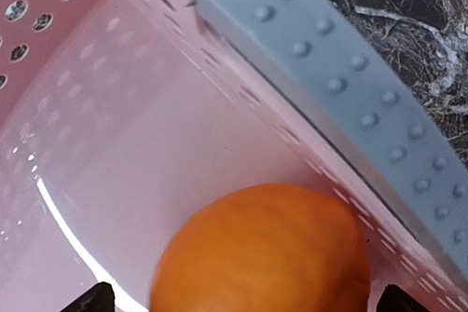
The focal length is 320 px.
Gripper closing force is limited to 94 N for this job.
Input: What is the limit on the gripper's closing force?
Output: 94 N
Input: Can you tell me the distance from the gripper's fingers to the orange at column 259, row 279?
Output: The orange at column 259, row 279 is 2.2 centimetres away.
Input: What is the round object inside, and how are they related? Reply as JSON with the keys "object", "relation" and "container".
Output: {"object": "round object", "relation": "in", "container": "pink plastic basket"}
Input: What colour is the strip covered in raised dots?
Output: The strip is a pale blue-grey.
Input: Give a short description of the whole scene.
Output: A rounded orange object sits in a pink plastic container with perforated sides. A blue-grey strip with rows of raised dots runs diagonally across the upper right. Beyond it is a dark surface with pale, vein-like streaks.
